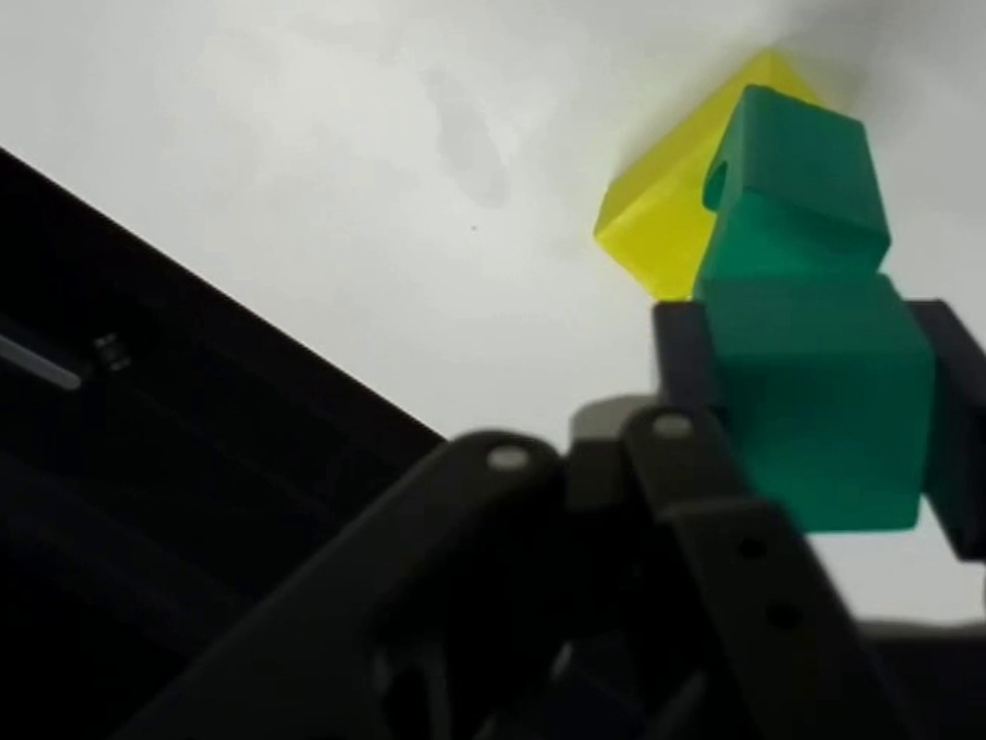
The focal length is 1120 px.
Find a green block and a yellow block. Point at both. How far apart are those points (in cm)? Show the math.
Green block: pixel (822, 350), depth ≈ 14.8 cm
Yellow block: pixel (652, 219), depth ≈ 27.4 cm
Gap in the image plane ≈ 2.5 cm
Depth gap = 27.4 - 14.8 = 12.6 cm
Straight-line distance = sqrt(gap in the image plane^2 + depth gap^2) = sqrt(2.5^2 + 12.6^2) = 12.8 cm
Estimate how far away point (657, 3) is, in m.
0.281
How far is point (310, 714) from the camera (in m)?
0.085
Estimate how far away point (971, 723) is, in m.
0.085
